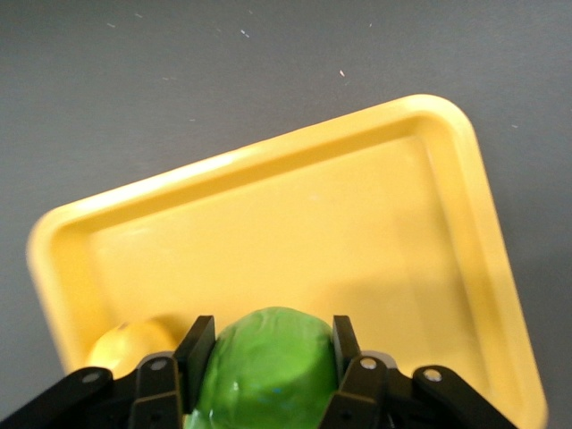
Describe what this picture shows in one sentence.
A black robot gripper has a rounded green object between its fingers over a yellow tray on a dark grey surface, with a small yellow object at the tray's lower left.
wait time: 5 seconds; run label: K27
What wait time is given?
5 seconds
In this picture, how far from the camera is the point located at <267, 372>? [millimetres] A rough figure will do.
121 mm
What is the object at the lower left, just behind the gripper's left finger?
It is a rounded yellow object that looks like a lemon.
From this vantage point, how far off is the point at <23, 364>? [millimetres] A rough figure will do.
290 mm
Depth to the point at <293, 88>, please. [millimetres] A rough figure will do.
262 mm
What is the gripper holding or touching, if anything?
It appears to be holding a rounded, shiny green object.
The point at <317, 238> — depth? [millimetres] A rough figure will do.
266 mm
